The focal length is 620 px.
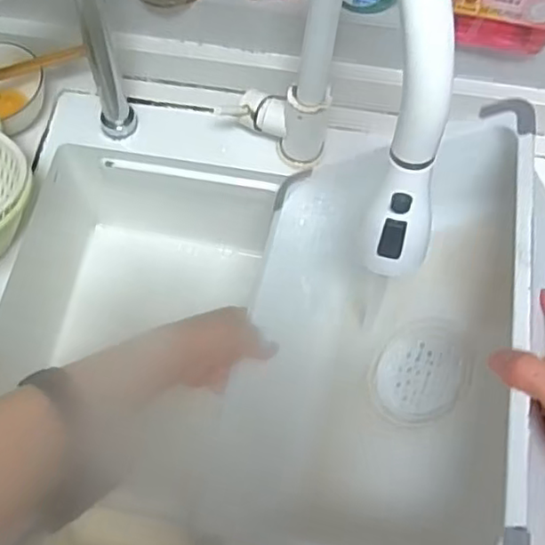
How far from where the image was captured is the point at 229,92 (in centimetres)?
73.3

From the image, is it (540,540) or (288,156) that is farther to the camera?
(288,156)

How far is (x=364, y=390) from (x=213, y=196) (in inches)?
16.20

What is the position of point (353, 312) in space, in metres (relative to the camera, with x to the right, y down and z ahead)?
(0.075, 0.037, 0.593)

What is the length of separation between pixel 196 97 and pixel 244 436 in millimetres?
398

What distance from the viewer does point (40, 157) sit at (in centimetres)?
68.5

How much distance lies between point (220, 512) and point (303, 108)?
0.385 m

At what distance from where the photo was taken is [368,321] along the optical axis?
0.585 m

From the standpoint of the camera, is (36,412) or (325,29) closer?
(36,412)

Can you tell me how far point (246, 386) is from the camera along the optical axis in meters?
0.584

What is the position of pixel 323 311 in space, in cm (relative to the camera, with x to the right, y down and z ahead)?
(4.8, 3.7, 60.3)

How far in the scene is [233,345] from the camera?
19.50 inches

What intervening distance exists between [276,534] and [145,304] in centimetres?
39.8

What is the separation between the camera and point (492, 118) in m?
0.495

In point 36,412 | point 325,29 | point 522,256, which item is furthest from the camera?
point 325,29

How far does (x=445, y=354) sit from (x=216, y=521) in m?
0.240

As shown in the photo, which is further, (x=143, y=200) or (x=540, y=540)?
(x=143, y=200)

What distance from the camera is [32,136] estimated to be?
0.694 metres

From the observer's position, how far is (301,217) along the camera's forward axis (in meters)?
0.618

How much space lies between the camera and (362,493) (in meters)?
0.529

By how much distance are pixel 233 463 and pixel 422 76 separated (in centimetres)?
36.8

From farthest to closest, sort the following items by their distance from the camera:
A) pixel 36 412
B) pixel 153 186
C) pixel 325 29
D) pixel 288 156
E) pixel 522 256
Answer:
pixel 153 186 → pixel 288 156 → pixel 325 29 → pixel 522 256 → pixel 36 412

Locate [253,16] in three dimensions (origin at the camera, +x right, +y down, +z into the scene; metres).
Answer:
(-0.021, -0.293, 0.692)
